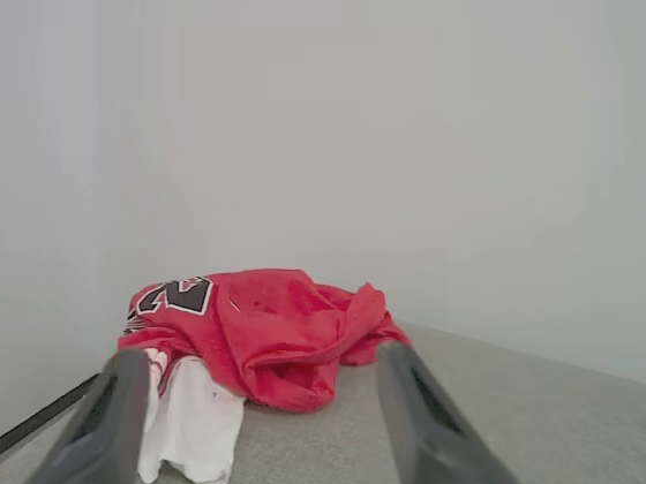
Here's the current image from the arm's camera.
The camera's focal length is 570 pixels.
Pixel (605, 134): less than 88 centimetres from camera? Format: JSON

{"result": true}

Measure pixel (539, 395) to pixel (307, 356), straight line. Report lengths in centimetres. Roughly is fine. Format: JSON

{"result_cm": 19}

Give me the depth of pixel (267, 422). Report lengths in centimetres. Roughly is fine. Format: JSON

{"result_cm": 38}

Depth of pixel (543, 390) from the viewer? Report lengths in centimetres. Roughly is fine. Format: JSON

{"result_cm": 46}

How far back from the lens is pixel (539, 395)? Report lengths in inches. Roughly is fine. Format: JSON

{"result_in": 18}

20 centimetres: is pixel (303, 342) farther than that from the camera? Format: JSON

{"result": true}

